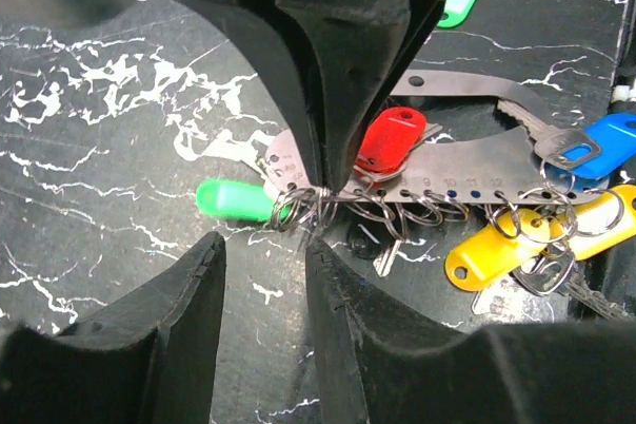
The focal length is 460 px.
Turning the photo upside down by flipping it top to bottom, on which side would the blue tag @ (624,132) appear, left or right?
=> right
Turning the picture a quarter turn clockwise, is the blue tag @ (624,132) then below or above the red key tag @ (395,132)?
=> below
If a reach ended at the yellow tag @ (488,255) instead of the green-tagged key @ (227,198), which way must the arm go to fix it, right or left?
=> left
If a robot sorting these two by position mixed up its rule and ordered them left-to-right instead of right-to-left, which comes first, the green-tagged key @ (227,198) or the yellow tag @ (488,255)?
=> the green-tagged key
